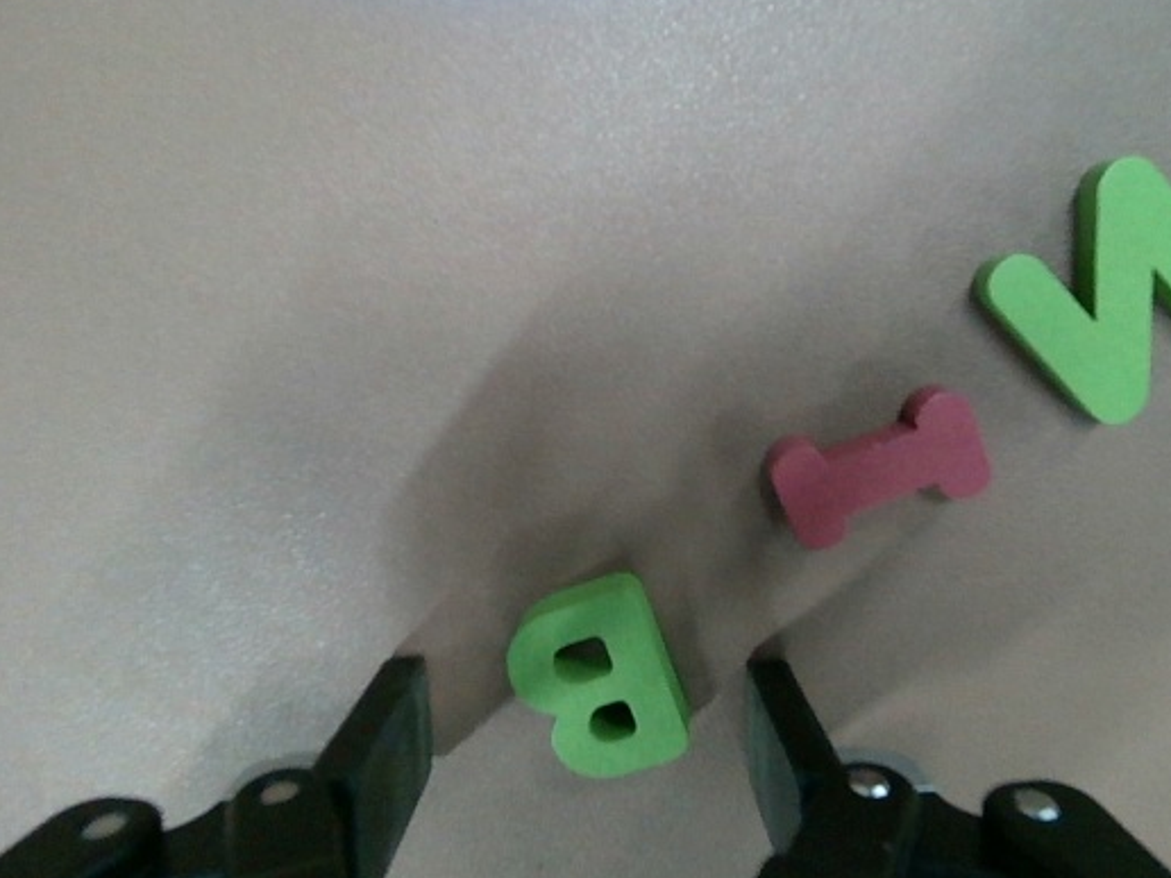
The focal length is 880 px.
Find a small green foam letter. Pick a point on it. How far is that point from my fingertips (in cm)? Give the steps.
Where the fingertips would meet: at (588, 693), depth ≈ 16.4 cm
Small green foam letter: at (588, 663), depth ≈ 14.8 cm
Ahead = object depth - fingertip depth = 14.8 - 16.4 = -1.6 cm
Right of the fingertips ≈ 0.1 cm
Down from the fingertips ≈ -1.1 cm
Total distance = sqrt(ahead^2 + right^2 + down^2) = sqrt((-1.6)^2 + 0.1^2 + (-1.1)^2) = 1.9 cm
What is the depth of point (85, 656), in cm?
15.5
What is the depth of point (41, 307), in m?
0.14
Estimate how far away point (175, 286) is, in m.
0.14
